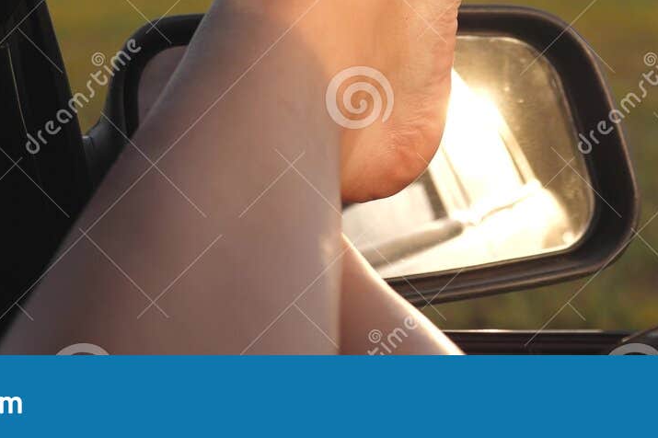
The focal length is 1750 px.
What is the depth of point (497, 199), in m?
0.782
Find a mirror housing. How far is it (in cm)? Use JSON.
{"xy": [579, 155], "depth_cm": 79.6}
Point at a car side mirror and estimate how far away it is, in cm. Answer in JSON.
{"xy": [482, 169], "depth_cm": 78.6}
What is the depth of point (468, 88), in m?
0.797
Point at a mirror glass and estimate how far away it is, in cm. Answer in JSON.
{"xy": [487, 173], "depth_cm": 78.6}
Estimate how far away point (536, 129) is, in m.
0.787
